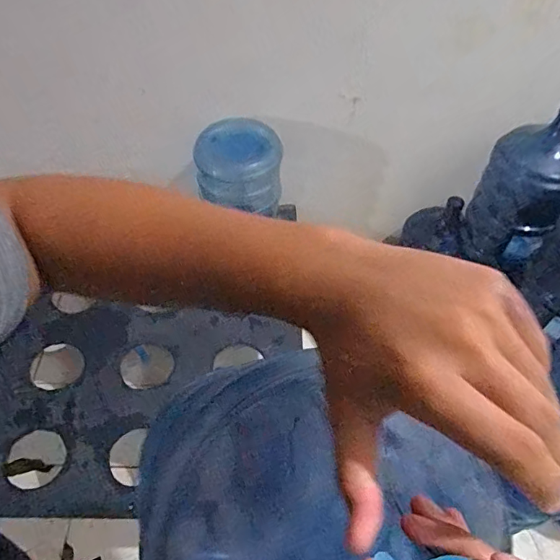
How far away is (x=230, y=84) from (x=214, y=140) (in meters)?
0.156

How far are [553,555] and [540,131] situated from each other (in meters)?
1.238

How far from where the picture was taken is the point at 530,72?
1497 millimetres

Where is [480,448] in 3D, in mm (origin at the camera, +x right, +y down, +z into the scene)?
(79, 68, 186)

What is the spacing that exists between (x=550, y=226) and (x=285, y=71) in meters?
0.865

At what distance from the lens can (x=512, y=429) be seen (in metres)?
0.181

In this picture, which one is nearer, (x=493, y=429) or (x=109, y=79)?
(x=493, y=429)

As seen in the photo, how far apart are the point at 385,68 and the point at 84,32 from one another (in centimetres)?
85.7

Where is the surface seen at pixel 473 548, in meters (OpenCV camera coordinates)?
(0.091, 0.128, 0.216)

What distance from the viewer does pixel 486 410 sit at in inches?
7.24

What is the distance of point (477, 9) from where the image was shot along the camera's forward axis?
1373 millimetres

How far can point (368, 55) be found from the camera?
4.819 feet

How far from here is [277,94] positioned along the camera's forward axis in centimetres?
146.7

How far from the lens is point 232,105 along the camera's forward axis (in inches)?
56.44

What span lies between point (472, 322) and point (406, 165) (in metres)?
1.662

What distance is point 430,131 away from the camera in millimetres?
1665

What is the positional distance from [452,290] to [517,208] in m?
1.376

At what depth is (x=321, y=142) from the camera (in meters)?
1.629

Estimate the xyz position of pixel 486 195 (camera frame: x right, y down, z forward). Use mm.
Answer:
(622, -242, 1515)

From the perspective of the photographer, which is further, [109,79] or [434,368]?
[109,79]
